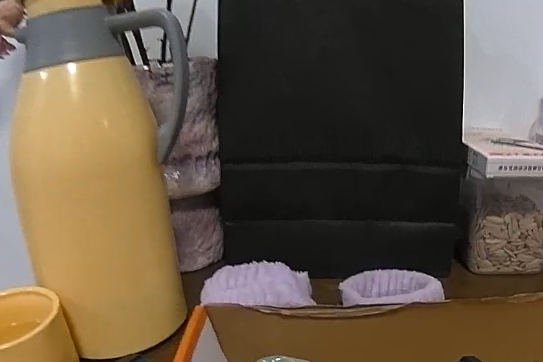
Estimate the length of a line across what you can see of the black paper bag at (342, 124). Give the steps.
True span ≈ 24.6 cm
Opposite edges: (219, 124), (461, 124)
Span in pixels = 461 − 219 = 242 px
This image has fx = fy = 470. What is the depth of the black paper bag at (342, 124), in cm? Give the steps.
Depth = focal length × true span / span in pixels = 470 × 24.6 / 242 = 47.8 cm
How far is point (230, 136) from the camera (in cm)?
46.6
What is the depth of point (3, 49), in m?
0.335
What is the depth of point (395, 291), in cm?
38.4
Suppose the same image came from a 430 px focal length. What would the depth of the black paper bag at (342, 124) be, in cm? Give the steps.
Depth = focal length × true span / span in pixels = 430 × 24.6 / 242 = 43.7 cm
